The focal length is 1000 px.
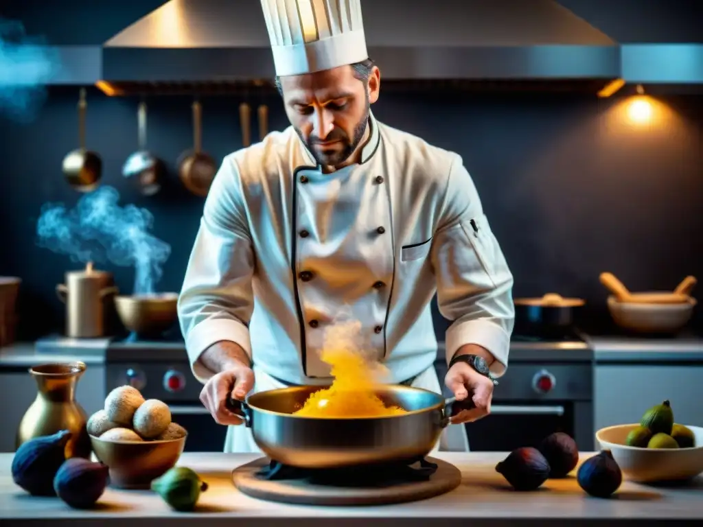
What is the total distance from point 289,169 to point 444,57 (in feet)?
3.94

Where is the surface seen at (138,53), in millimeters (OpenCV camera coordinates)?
(-688, -679, 3223)

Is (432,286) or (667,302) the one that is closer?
(432,286)

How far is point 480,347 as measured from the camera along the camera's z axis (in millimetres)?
1987

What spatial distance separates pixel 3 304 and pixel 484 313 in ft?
6.86

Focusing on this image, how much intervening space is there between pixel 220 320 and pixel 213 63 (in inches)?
56.3

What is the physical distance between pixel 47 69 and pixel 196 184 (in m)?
0.67

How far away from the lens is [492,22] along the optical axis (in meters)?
3.28

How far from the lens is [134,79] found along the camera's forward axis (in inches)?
127

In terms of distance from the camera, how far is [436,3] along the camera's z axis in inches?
130

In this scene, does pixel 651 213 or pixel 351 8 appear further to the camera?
pixel 651 213

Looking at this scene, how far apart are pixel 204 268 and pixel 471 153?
1.92 metres

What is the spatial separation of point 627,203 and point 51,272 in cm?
223

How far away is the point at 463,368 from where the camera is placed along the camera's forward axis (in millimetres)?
1808

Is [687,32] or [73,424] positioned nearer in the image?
[73,424]

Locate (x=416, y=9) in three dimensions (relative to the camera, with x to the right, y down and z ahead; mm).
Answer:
(213, -833, 3277)

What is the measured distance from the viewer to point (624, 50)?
10.6 ft

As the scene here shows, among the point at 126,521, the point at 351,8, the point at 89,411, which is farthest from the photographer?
the point at 89,411

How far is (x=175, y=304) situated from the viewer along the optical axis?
334 cm

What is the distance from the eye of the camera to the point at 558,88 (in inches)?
142

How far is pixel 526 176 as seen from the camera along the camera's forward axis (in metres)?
3.83

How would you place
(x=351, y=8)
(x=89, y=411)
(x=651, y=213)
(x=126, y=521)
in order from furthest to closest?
(x=651, y=213) > (x=89, y=411) > (x=351, y=8) > (x=126, y=521)

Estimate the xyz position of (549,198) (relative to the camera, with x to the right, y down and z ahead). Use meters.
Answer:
(0.76, -0.25, 3.83)
